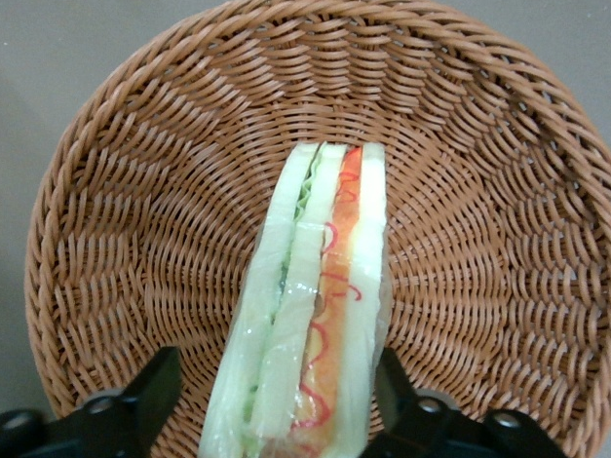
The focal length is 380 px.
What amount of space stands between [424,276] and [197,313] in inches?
5.31

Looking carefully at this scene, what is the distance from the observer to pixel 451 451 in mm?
98

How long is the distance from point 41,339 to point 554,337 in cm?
26.3

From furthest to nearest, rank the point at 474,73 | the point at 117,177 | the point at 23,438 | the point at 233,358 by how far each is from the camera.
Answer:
1. the point at 117,177
2. the point at 474,73
3. the point at 233,358
4. the point at 23,438

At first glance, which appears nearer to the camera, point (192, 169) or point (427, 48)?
point (427, 48)

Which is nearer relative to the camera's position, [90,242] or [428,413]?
[428,413]

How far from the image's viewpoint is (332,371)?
0.120 m

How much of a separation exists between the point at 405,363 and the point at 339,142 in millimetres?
133

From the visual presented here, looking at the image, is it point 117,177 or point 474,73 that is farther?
point 117,177

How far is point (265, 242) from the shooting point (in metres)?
0.156

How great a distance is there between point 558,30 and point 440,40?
9.9cm

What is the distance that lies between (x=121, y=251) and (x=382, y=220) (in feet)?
0.497

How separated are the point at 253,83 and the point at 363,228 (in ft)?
0.330

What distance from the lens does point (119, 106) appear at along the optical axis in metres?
0.179

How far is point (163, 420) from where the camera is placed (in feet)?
0.439

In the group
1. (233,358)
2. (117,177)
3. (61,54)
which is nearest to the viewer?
(233,358)

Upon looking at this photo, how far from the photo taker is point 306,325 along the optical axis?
12.8cm

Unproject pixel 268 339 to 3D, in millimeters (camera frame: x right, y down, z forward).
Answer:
(-12, 37, 125)

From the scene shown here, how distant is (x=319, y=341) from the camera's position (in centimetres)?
12.5

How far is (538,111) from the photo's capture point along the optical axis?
160mm

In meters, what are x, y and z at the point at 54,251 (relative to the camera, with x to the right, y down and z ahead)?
(-0.126, 0.012, 0.189)

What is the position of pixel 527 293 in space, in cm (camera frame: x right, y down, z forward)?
(12.1, 3.5, 20.4)

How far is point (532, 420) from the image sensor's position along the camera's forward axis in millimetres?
98
